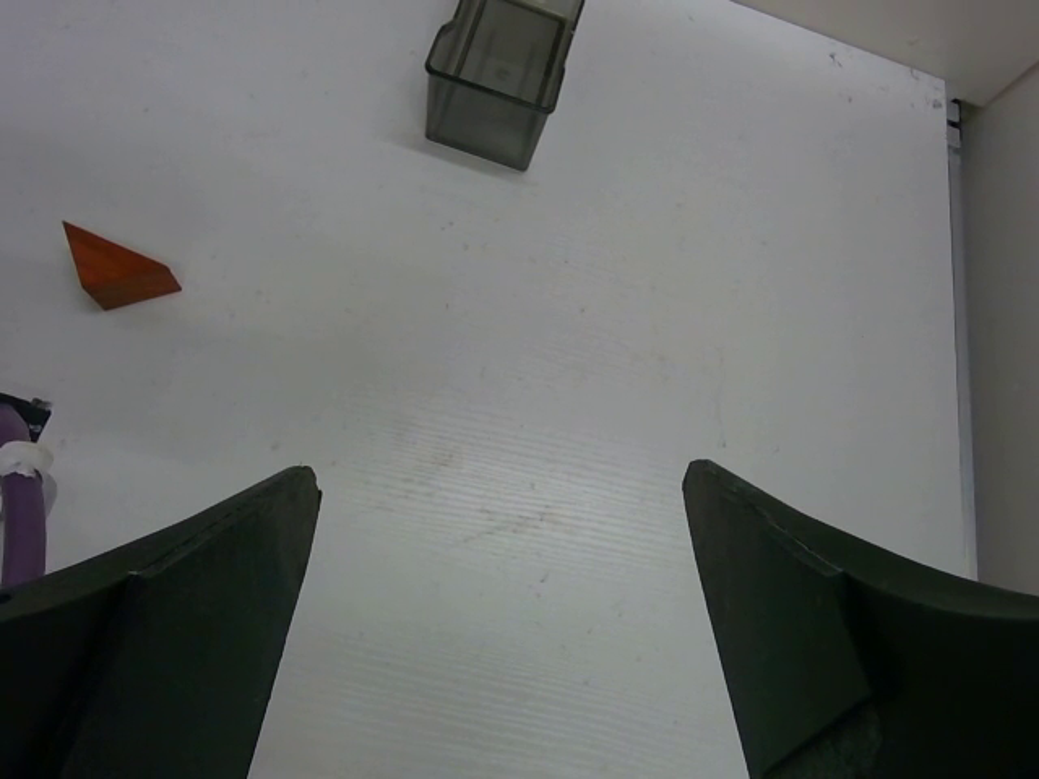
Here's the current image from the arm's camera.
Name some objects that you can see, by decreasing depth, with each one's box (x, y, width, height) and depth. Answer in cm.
transparent gray plastic container: [425, 0, 159, 170]; 44.0 cm
orange triangular block: [63, 222, 119, 88]; 33.0 cm

